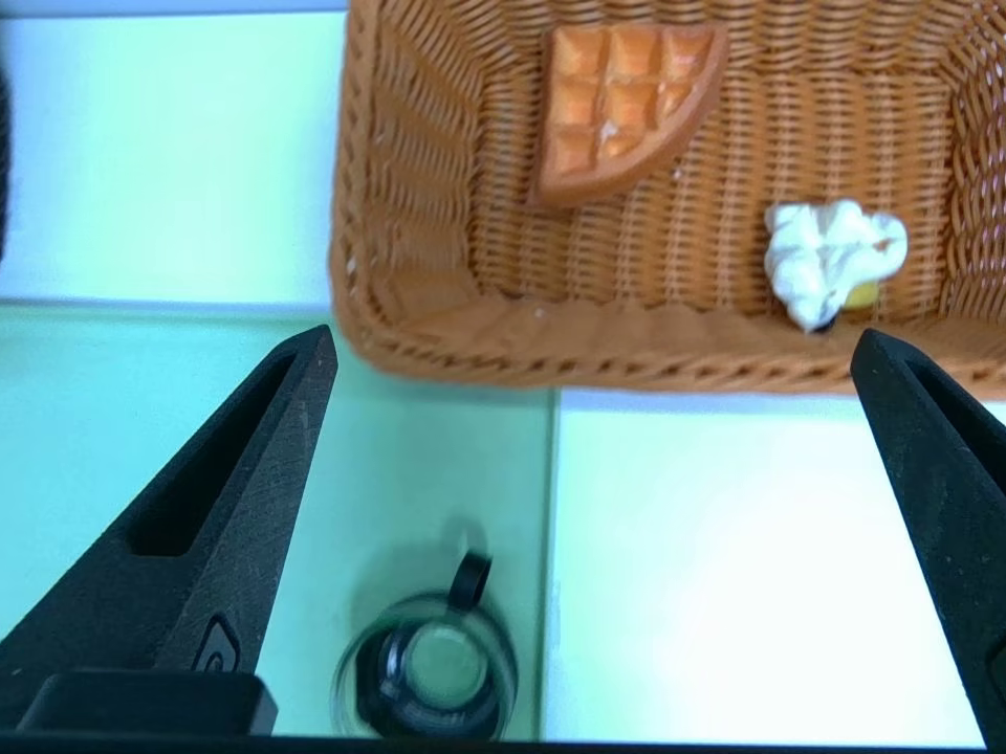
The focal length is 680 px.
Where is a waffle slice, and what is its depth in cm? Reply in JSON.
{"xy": [621, 106], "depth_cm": 29.3}
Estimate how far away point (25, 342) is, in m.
0.372
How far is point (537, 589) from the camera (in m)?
0.333
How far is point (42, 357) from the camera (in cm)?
37.1
